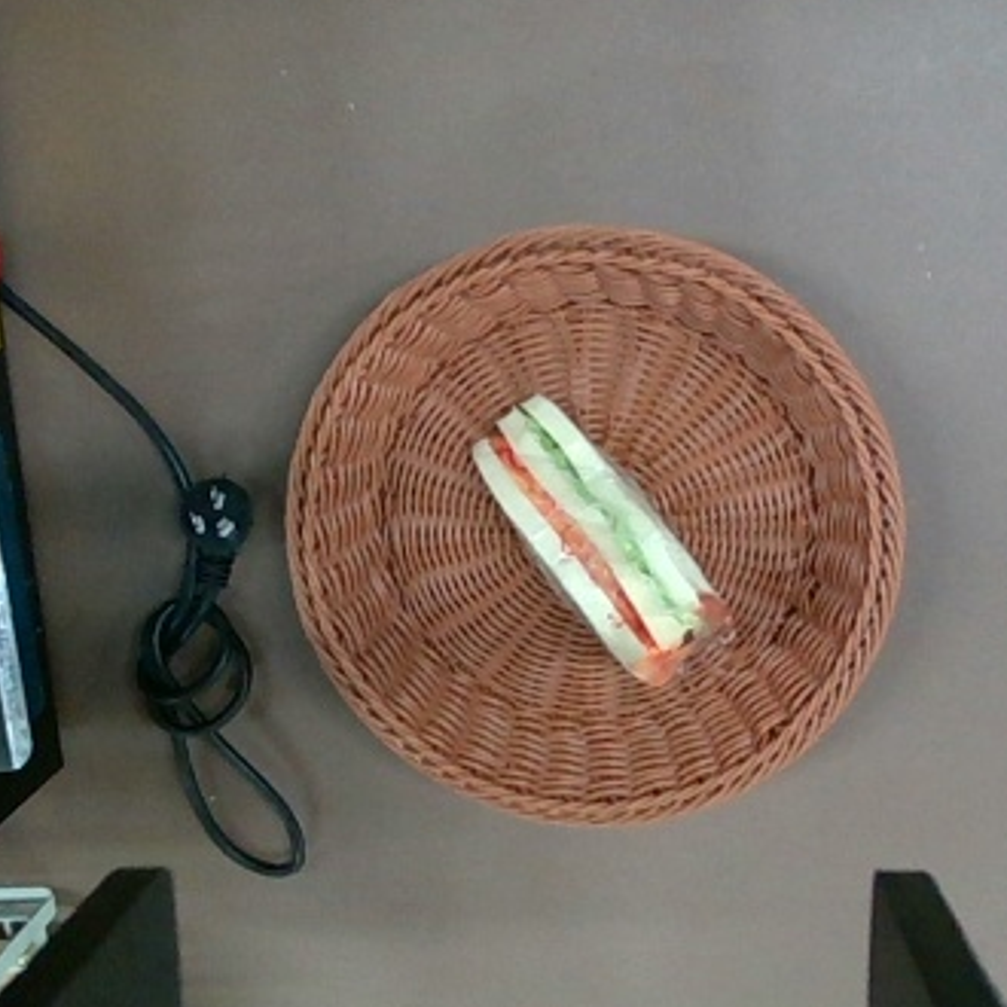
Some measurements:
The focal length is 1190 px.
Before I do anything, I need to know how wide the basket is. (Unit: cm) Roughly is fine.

29

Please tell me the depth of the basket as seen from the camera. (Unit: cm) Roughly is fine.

60

